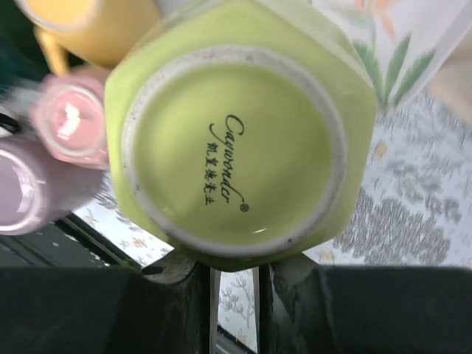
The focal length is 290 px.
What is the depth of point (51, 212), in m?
0.246
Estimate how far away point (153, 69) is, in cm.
7.2
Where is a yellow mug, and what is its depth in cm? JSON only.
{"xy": [99, 31], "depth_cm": 19.8}
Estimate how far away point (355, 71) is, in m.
0.075
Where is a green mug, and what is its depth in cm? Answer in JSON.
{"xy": [240, 108], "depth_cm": 7.3}
